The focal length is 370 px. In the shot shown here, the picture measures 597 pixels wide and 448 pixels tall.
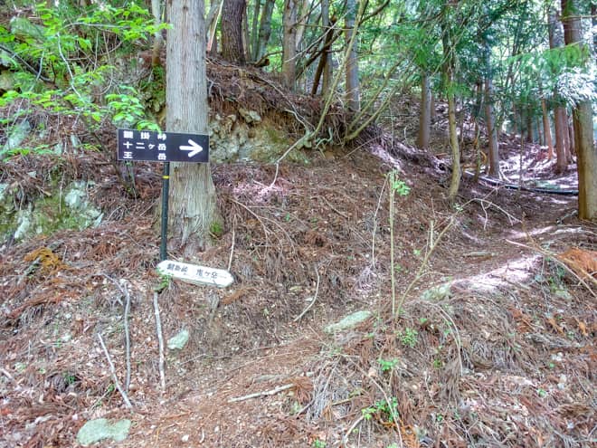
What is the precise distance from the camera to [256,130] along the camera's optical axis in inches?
267

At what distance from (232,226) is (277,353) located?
183cm

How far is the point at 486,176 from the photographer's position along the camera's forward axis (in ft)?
37.1

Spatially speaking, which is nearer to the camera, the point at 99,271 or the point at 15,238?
the point at 99,271

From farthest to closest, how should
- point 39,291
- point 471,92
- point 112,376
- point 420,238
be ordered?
point 471,92
point 420,238
point 39,291
point 112,376

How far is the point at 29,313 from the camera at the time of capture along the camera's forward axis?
11.9 feet

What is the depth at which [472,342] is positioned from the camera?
334 centimetres

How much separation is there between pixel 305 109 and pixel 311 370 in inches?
220

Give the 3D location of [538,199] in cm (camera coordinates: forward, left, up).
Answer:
(993, -646, 66)

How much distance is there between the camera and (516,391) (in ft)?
9.88

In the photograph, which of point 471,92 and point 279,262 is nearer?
point 279,262

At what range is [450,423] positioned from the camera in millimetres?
2740

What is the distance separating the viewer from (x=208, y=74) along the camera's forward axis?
6.43 metres

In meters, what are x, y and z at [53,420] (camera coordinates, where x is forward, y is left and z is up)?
(2.87, 1.91, -1.53)

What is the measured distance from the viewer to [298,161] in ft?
23.2

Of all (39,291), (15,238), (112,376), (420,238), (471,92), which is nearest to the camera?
(112,376)

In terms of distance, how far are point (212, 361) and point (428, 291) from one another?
2382 millimetres

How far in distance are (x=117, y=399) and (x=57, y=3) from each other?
625cm

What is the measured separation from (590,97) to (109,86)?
26.7 ft

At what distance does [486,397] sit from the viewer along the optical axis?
9.64 feet

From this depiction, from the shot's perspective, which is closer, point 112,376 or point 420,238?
point 112,376

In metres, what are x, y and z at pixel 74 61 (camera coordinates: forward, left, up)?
(6.08, 3.69, 2.67)

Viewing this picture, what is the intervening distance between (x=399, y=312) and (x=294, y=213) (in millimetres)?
2497
